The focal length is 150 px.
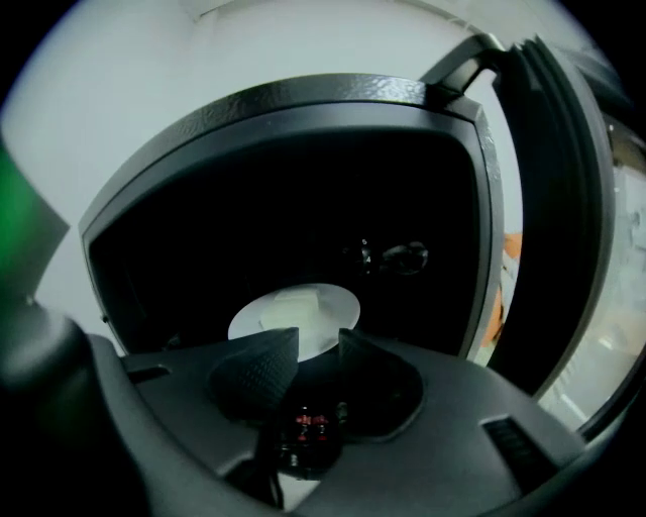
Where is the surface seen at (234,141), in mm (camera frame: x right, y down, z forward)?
(-36, -47, 48)

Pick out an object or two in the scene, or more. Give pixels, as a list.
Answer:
- white plate (341,308)

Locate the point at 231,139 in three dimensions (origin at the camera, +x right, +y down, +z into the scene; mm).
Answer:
(-37, -48, 48)

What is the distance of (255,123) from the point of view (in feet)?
0.151

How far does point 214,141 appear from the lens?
4.7 cm

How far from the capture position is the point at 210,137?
4.6 centimetres

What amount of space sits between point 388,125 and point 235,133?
2.48 inches

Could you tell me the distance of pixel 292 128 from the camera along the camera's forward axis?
0.161 feet

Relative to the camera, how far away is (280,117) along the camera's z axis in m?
0.046

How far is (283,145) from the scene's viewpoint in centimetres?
5.7

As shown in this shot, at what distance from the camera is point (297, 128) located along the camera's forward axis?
49 mm

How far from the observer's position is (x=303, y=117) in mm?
47
